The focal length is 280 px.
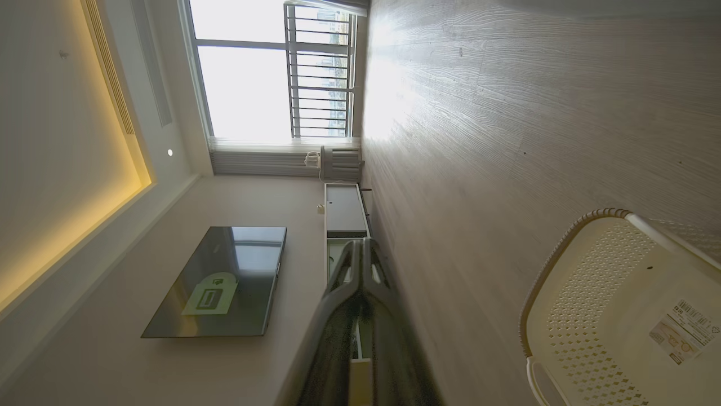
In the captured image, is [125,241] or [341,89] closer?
[125,241]

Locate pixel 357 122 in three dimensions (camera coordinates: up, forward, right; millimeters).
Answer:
(1004, 3544, -27)

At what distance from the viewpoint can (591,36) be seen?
1.599 ft

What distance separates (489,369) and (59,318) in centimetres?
261.2

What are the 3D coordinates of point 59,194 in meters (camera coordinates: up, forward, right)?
(0.052, 2.012, -2.291)

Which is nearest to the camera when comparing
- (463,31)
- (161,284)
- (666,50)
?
(666,50)

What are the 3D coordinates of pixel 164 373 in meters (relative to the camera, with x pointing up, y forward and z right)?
(-0.935, 1.457, -1.061)

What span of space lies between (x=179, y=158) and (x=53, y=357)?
2.496 metres

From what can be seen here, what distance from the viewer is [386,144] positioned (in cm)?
213.2

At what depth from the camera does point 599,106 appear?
1.569ft

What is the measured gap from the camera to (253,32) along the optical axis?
3.334 metres

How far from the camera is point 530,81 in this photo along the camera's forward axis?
0.646 m

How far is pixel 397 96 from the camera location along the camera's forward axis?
5.968 feet

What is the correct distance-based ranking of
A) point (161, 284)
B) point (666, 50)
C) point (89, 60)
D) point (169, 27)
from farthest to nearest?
point (169, 27)
point (89, 60)
point (161, 284)
point (666, 50)

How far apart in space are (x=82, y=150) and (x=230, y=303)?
76.59 inches

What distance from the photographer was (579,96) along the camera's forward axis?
51.7 cm

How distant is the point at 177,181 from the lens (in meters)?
3.399

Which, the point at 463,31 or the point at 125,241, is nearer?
the point at 463,31

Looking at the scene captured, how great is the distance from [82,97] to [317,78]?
2.358 m

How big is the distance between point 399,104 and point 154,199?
2785 mm

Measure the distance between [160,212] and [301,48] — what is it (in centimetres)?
250.9

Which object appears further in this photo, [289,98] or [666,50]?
[289,98]

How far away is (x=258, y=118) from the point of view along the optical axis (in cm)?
380.0
